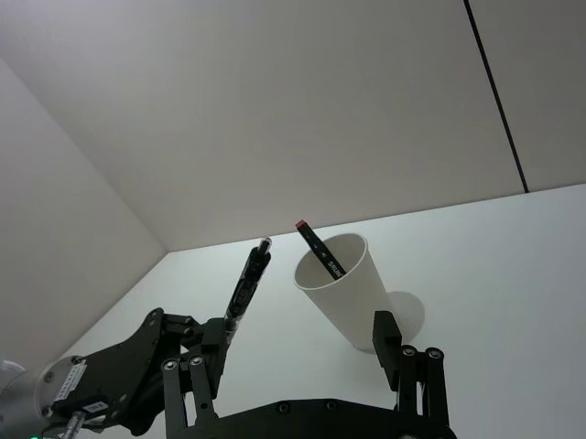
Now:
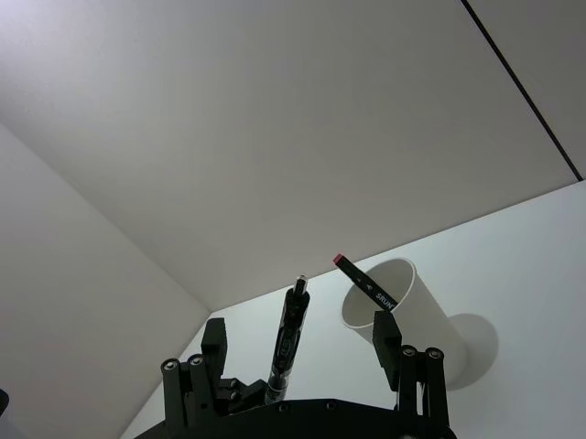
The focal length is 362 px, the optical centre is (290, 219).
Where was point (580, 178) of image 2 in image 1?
[527, 190]
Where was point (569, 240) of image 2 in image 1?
[503, 243]
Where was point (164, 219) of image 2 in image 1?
[133, 153]
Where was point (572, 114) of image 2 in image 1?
[533, 132]
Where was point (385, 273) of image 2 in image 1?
[340, 244]
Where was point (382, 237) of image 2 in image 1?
[344, 210]
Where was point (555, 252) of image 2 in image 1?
[489, 251]
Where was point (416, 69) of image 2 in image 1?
[407, 57]
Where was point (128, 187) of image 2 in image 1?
[99, 113]
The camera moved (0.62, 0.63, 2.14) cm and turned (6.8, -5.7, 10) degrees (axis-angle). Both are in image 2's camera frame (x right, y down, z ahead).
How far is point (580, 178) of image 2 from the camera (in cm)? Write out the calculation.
In image 1: (527, 190)
Lens distortion: small
Without the rotation = (527, 190) rotated by (-6.8, 5.7, -10) degrees = (574, 186)
Shift in y = 186 − 178 = 8 px, too small to triangulate
Depth ≈ 43.4 cm
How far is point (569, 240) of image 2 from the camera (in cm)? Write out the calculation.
In image 1: (503, 243)
Lens distortion: small
Without the rotation = (503, 243) rotated by (-6.8, 5.7, -10) degrees = (562, 246)
Shift in x = 562 − 569 = -7 px, too small to triangulate
Depth ≈ 38.4 cm
